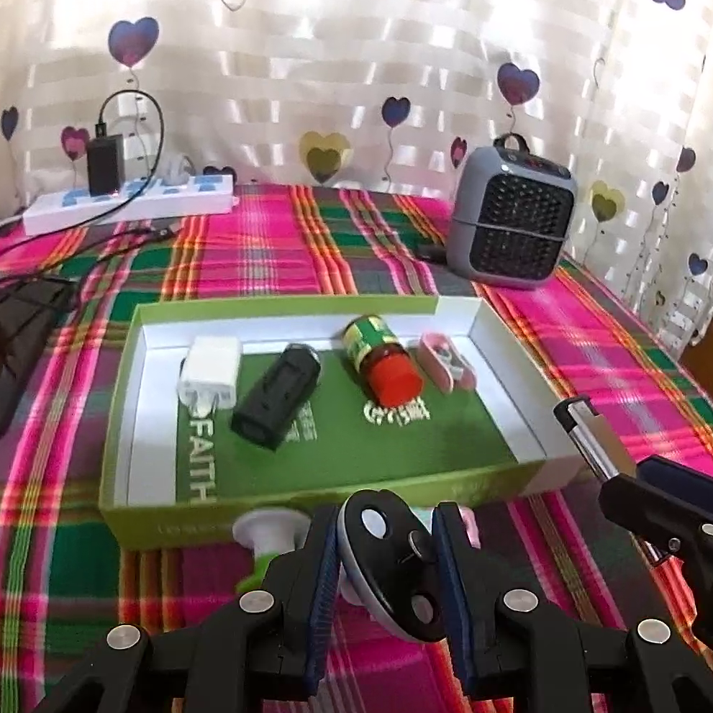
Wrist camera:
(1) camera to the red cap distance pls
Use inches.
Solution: 9.6
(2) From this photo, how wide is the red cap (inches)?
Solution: 1.1
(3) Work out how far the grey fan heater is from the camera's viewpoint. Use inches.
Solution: 13.6
